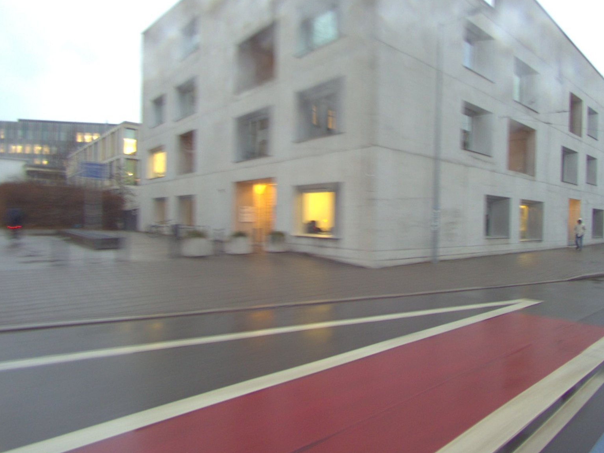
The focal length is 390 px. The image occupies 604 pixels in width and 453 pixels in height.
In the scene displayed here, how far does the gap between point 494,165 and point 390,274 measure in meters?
9.80

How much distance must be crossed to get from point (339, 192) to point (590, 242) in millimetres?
23102

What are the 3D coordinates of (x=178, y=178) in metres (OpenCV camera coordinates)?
(-7.70, -2.89, 24.89)

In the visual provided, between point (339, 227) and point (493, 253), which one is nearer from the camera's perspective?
point (339, 227)

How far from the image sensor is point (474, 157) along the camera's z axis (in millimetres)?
16351

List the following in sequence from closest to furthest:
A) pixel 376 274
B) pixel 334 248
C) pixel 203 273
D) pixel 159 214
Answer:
pixel 203 273 → pixel 376 274 → pixel 334 248 → pixel 159 214

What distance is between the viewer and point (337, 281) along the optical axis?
9911 mm

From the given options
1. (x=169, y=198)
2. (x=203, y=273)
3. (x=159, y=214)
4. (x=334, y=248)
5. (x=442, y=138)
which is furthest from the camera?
(x=159, y=214)

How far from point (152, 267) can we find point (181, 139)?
16.3m

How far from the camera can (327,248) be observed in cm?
1415

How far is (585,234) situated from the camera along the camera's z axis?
72.3ft

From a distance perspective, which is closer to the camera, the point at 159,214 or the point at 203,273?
the point at 203,273

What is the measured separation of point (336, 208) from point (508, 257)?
7.96 m

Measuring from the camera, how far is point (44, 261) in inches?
460

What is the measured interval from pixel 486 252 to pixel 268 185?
1102cm

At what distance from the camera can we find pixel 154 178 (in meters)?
28.3

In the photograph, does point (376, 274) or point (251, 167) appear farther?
point (251, 167)

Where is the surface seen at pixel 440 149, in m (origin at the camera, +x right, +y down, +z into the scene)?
(5.23, -2.79, 14.60)

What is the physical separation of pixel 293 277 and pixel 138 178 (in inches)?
966

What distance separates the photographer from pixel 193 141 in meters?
24.5

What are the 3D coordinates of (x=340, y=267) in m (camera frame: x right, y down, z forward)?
(1.18, 1.22, 12.07)

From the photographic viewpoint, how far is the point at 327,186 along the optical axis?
14.6 m

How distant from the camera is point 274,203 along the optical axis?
16.7 meters
